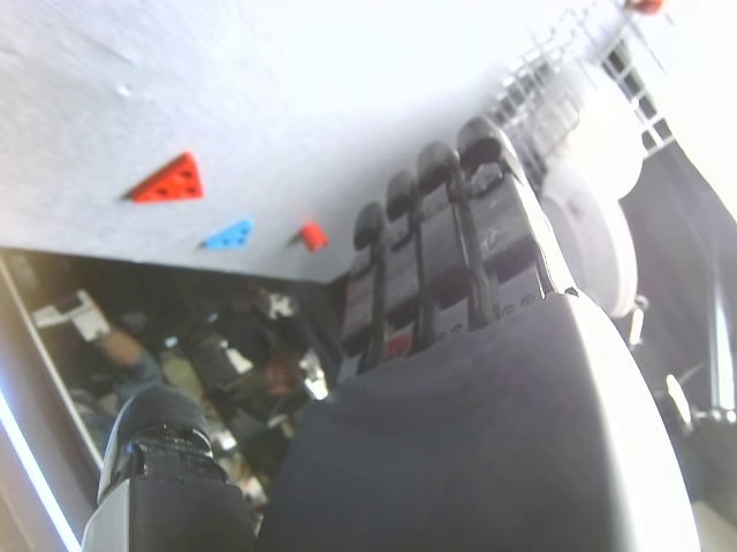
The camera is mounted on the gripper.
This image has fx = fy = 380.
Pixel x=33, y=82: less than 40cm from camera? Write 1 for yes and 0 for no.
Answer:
1
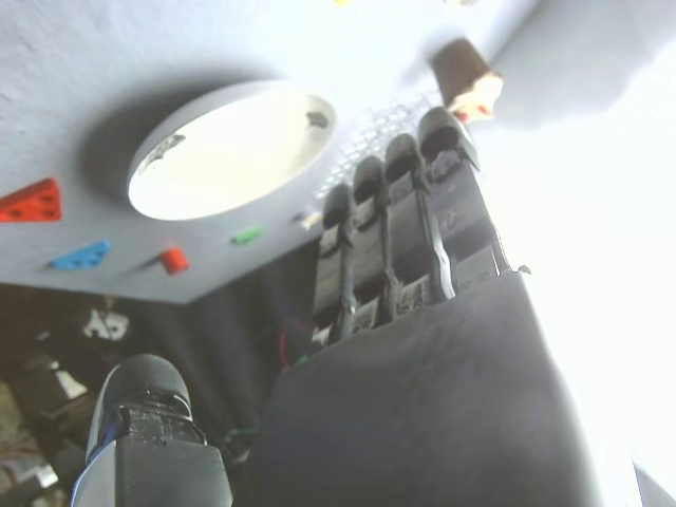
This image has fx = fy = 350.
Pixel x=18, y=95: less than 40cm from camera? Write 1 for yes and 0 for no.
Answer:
1
